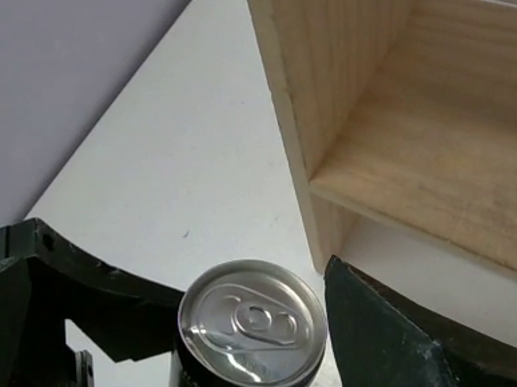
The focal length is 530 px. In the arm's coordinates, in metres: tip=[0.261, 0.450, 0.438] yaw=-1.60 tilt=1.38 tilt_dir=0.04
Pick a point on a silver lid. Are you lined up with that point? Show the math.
Silver lid: pixel (251, 320)
Where the gripper would land if it went straight down: (220, 320)
Error right in the picture ≈ 0.011 m
Error up in the picture ≈ -0.001 m
Picture right, in the arm's axes = (cos(yaw), sin(yaw)) = (cos(-1.60), sin(-1.60)) = (-0.029, -1.000)
Picture up, in the arm's axes = (-sin(yaw), cos(yaw)) = (1.000, -0.029)
Move = error right × picture right + error up × picture up = 0.011 × (-0.029, -1.000) + (-0.001) × (1.000, -0.029) = (-0.001, -0.011) m
Goal = tip + move = (0.261, 0.450) + (-0.001, -0.011) = (0.260, 0.439) m
Length of the move = √((-0.001)² + (-0.011)²) = 0.011 m
Lined up (within 0.02 m)? 0.011 < 0.02, so yes
